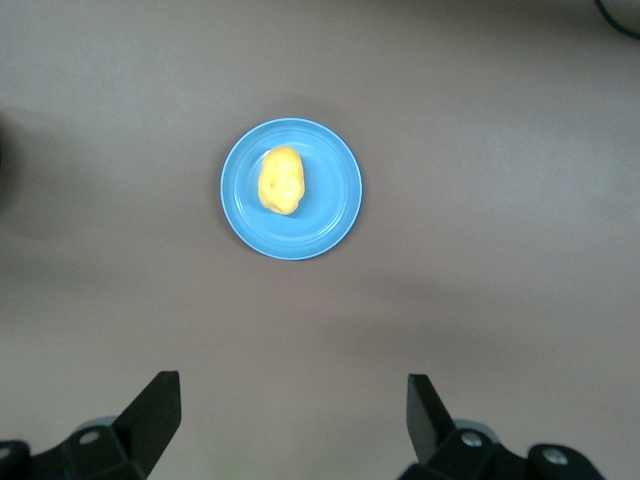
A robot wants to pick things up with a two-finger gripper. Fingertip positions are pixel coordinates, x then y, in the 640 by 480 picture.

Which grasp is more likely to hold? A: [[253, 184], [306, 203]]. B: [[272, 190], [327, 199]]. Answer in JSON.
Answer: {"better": "A", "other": "finger_hits_object"}

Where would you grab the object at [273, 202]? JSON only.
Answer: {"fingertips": [[253, 179], [310, 182]]}

